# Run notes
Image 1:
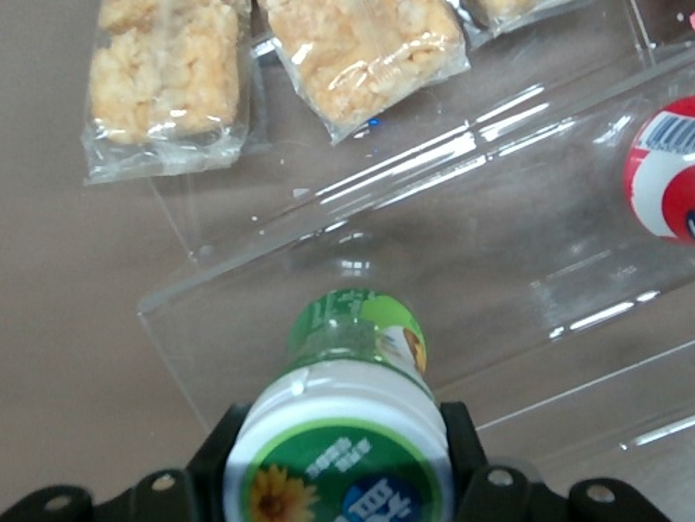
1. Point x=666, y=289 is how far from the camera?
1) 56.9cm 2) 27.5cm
2
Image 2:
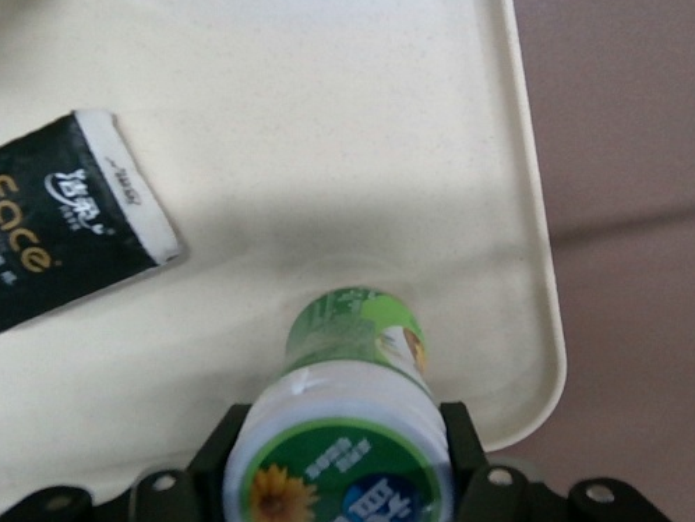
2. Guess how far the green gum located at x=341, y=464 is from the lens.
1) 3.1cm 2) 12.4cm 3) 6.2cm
2
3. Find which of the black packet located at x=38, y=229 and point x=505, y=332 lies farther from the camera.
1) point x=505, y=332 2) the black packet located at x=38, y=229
1
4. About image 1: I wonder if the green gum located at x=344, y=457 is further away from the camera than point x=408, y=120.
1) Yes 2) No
2
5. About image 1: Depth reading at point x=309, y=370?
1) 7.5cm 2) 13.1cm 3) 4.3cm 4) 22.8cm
2
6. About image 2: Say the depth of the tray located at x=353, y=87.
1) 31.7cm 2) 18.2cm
2
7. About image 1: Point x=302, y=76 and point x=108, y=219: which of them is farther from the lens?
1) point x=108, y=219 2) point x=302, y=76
1
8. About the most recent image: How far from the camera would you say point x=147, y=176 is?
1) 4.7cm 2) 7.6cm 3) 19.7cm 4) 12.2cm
3
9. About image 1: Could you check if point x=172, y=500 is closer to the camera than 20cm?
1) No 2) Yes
2
